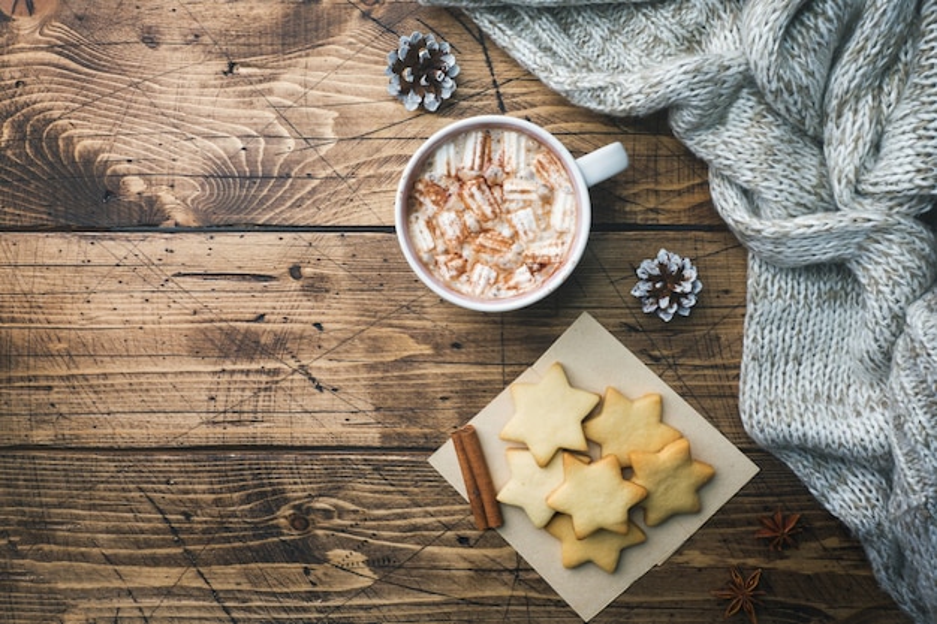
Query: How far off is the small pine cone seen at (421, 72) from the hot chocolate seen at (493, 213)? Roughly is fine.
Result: ~3in
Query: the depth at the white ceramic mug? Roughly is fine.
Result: Roughly 22in from the viewpoint.
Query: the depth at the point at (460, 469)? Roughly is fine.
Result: Around 23in.
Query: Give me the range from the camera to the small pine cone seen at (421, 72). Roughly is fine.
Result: Maybe 23in.
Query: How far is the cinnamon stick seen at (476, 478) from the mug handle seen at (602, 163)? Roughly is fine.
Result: approx 7in
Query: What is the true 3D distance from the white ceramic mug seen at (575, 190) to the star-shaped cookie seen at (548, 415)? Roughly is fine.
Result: 5in
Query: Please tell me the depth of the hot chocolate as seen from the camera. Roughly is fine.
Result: It's about 22in away.
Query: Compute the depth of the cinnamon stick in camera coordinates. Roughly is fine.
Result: Somewhere near 23in.
